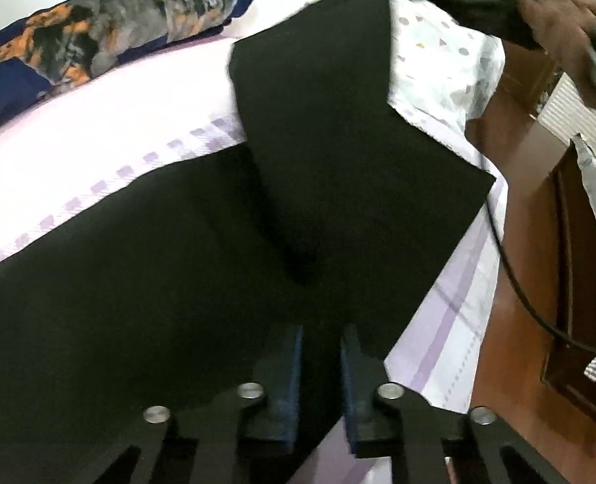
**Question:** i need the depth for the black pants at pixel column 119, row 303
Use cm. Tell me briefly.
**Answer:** Around 13cm.

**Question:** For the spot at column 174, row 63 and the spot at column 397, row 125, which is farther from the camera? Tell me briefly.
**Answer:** The spot at column 174, row 63, I'd say.

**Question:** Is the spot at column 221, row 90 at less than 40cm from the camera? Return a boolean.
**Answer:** true

